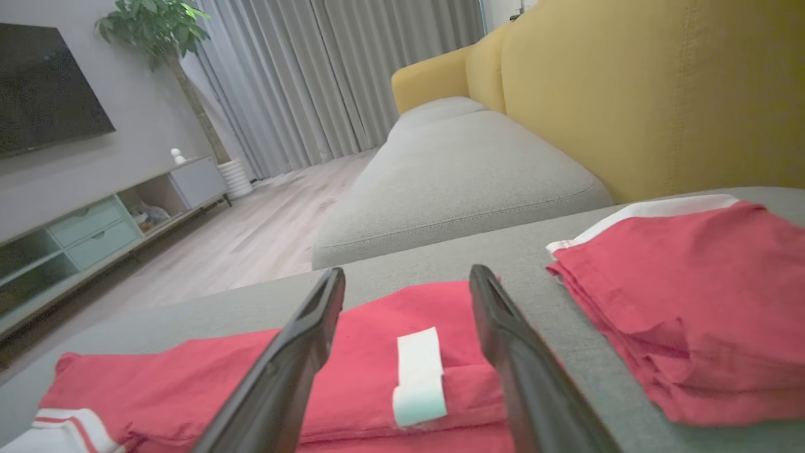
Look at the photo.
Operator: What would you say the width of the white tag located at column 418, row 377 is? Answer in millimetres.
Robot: 24 mm
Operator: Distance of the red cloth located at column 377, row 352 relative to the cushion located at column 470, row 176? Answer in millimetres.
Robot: 464 mm
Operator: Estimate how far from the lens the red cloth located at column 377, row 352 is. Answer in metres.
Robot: 0.21 m
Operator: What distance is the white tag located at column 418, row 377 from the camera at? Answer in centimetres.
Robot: 16 cm
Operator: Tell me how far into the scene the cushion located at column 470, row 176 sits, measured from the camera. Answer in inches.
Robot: 23 in
